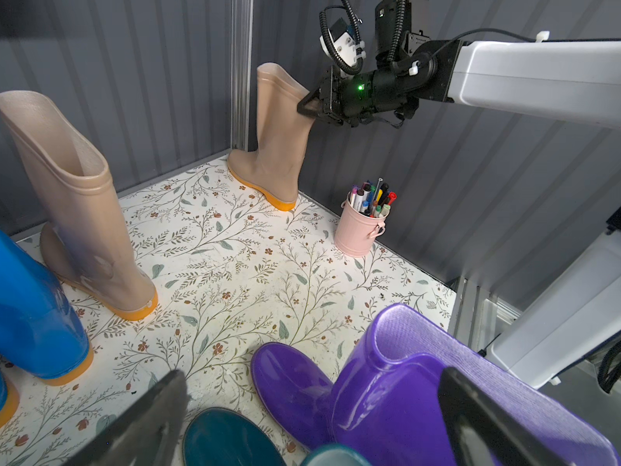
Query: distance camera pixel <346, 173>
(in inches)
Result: 26.8 in
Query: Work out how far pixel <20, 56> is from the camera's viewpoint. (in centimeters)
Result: 38.3 cm
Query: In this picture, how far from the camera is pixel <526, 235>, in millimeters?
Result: 518 mm
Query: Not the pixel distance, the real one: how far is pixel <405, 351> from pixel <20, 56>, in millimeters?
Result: 620 mm
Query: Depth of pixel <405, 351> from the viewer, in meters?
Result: 0.174 m
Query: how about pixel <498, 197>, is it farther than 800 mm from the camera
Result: Nope
